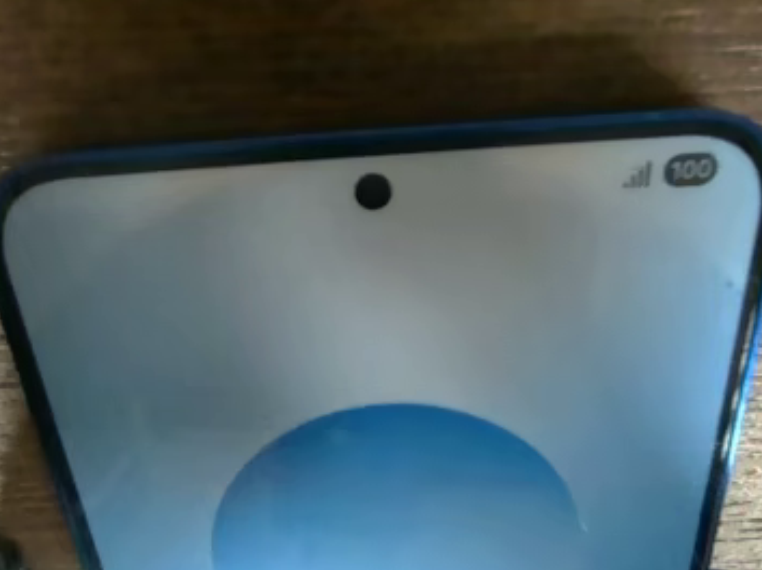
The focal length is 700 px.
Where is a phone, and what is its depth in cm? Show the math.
Location: (387, 340)
Edge pixels: (51, 463), (738, 419)
Span in pixels = sqrt((738 - 51)^2 + (463 - 419)^2) = 688 px
Real span ≈ 7.7 cm
Distance from the camera = focal length * real span / span in pixels = 700 * 7.7 / 688 = 7.8 cm
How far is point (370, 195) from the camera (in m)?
0.07
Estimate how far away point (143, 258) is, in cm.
6.9
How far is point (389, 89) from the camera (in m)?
0.07
